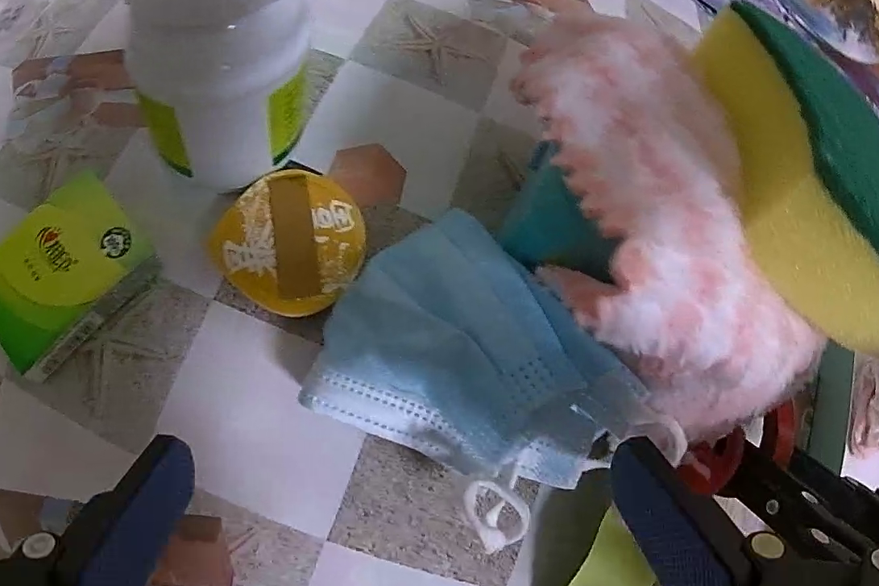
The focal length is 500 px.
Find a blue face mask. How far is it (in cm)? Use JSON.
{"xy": [465, 356], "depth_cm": 12.9}
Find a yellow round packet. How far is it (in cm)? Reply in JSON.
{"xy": [290, 243], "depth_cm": 15.9}
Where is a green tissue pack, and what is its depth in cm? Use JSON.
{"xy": [65, 282], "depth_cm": 13.5}
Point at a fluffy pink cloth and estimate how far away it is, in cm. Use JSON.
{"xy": [667, 263], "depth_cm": 7.3}
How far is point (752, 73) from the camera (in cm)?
9.3
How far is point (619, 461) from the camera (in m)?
0.102
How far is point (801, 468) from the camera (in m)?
0.145
